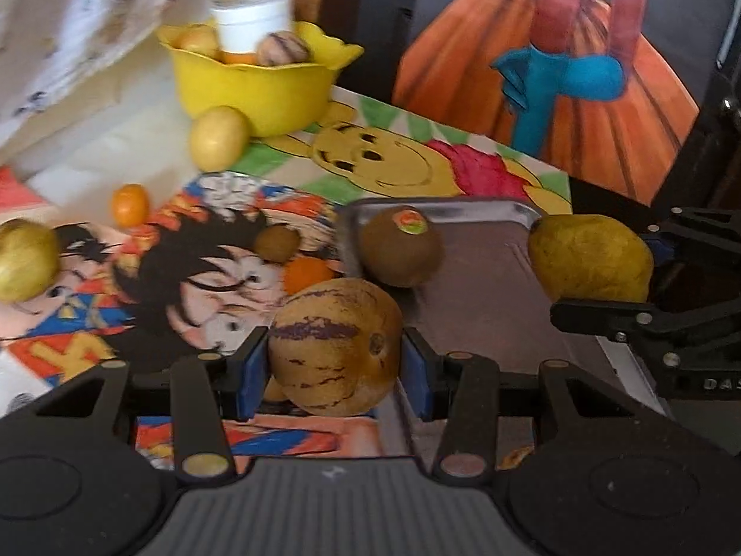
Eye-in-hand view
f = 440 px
Prompt: Seen by the camera, which item is not farther left, the yellow fruit at (219, 135) or the green pear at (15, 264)? Answer in JSON.
Response: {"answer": "the yellow fruit"}

Prompt: Suppose the yellow fruit at (219, 135) is moved to where the rough brown round fruit at (401, 248) now sits. Which way does it go in the image, left or right? Answer in JSON.
Response: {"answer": "right"}

Prompt: Would the camera flash's light be stronger by the time it reached the striped brown-yellow melon fruit at (335, 334) than at the yellow fruit at (219, 135)? Answer in JSON.
Response: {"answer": "yes"}

Prompt: Suppose the green pear is to be moved into the striped brown-yellow melon fruit at (335, 334)'s column of the photo. Is the needed shift toward the left? Answer in JSON.
Response: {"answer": "no"}

Prompt: With equal real widths, which would appear wider in the image: the yellow fruit at (219, 135) or the striped brown-yellow melon fruit at (335, 334)? Answer in JSON.
Response: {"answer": "the striped brown-yellow melon fruit"}

Prompt: With y growing downward, would a filter keeping objects whose y is smaller than the y of the rough brown round fruit at (401, 248) keep the striped brown-yellow melon fruit at (335, 334)? Answer in JSON.
Response: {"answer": "no"}

